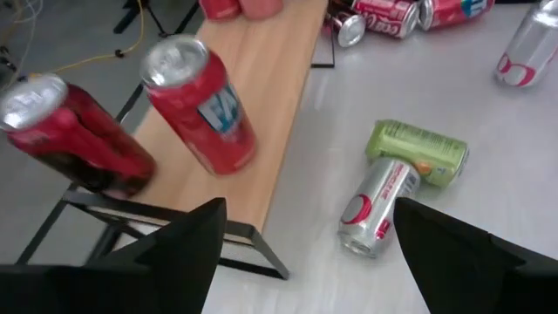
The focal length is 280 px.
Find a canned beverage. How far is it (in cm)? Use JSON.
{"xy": [193, 96], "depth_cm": 19.9}
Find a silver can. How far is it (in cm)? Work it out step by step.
Position in the image: (392, 180)
Endpoints: (353, 251), (401, 161)
Span in pixels = sqrt((401 - 353)^2 + (251 - 161)^2) = 102 px
Physical span: about 12.8 cm
Depth = focal length * physical span / span in pixels = 280 * 12.8 / 102 = 35.1 cm
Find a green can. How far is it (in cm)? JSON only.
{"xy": [437, 153], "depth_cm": 35.5}
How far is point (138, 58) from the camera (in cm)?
219.6
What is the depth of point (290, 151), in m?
0.473
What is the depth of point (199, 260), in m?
0.080
